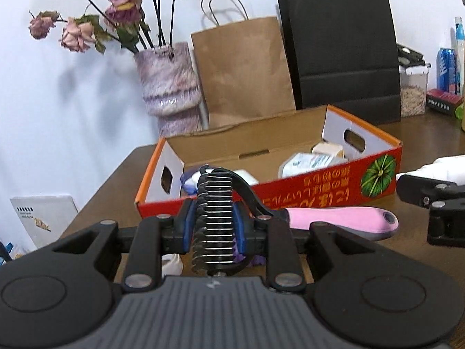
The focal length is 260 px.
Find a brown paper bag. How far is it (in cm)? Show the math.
Location: (241, 61)
Edges: (196, 63), (283, 45)
Apparent size = sqrt((283 - 196)^2 + (63 - 45)^2) = 89 px
Real size ≈ 20.4 cm
Distance = focal length * real size / apparent size = 260 * 20.4 / 89 = 59.6 cm
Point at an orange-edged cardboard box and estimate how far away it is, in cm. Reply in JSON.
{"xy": [257, 146], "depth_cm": 49.0}
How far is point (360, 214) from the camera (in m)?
0.17
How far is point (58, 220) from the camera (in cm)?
86.9
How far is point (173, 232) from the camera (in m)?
0.10
